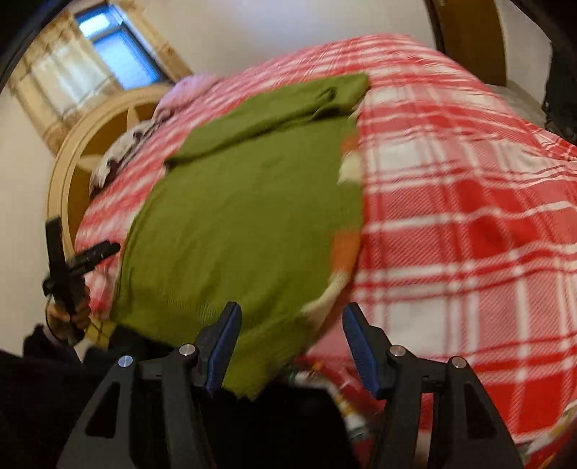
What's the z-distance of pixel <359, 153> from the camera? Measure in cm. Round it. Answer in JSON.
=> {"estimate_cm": 22}
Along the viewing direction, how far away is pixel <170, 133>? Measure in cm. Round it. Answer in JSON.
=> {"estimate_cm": 81}
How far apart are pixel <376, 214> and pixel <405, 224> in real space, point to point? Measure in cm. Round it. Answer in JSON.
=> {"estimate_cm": 3}
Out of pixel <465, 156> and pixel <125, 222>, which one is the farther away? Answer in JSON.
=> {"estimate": "pixel <125, 222>"}
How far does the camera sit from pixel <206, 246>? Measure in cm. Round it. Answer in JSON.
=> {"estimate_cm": 24}
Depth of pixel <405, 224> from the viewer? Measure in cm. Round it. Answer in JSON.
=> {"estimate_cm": 16}
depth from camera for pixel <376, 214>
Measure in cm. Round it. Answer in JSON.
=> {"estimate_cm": 18}
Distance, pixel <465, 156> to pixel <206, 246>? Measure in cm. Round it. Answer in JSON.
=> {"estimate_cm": 30}
